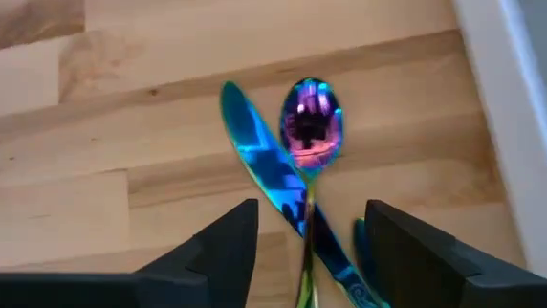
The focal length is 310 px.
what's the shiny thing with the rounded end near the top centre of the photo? It's a spoon with a metallic rainbow finish.
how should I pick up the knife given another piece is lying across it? Lift the piece on top off first, then close the fingers gently across the knife's sides.
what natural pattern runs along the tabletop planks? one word grain
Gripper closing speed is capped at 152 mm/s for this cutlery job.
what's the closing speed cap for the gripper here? 152 mm/s
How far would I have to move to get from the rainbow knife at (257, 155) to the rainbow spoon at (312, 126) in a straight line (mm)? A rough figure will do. 31 mm
